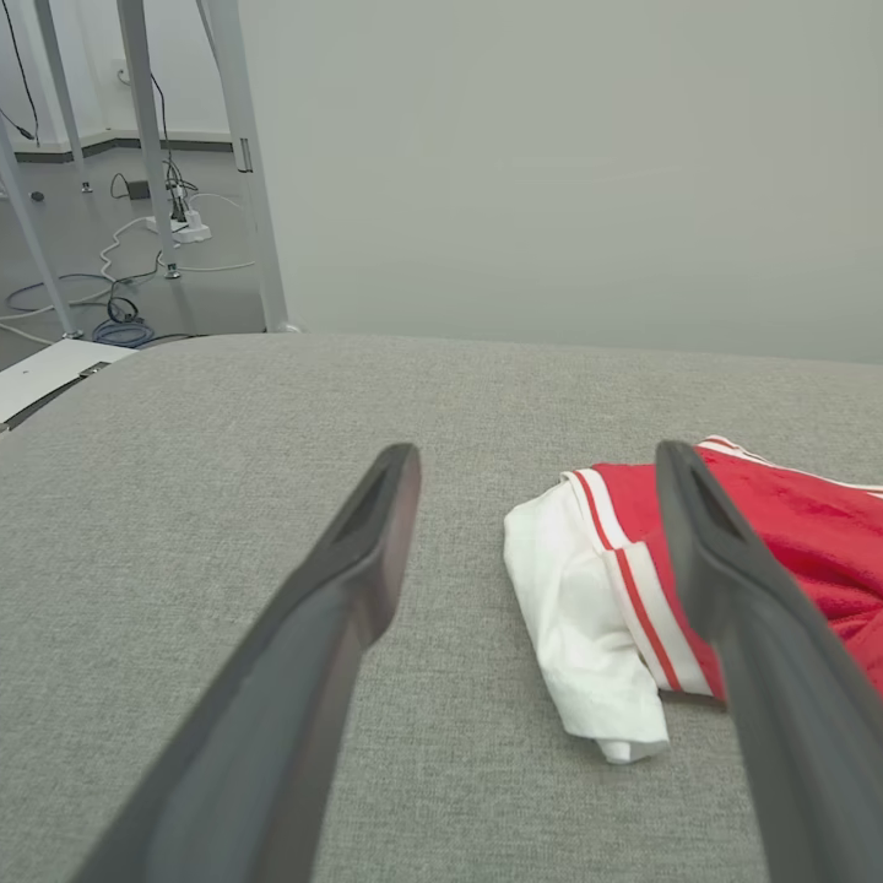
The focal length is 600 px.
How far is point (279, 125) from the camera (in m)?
0.611
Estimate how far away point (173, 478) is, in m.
0.311
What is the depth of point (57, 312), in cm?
129.4
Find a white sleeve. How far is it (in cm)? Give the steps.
Pixel: (597, 678)
Edges: (534, 647), (621, 613)
Size in the image = sqrt((621 - 534)^2 + (647 - 613)^2) = 93 px
True size ≈ 3.3 cm
Distance from the camera = focal length * true size / size in the image = 600 * 3.3 / 93 = 21.3 cm
